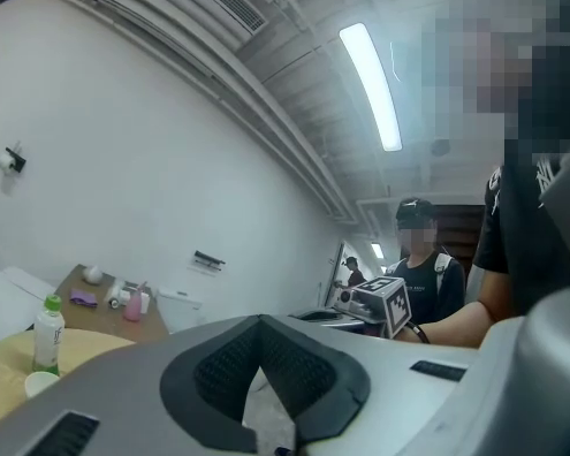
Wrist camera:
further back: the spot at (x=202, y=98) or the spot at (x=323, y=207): The spot at (x=323, y=207)
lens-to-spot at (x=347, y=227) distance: 3.9 m
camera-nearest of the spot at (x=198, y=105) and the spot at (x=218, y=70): The spot at (x=218, y=70)
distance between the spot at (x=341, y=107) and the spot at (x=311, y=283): 2.6 m
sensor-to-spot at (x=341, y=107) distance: 1.6 m
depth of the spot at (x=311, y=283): 2.9 m
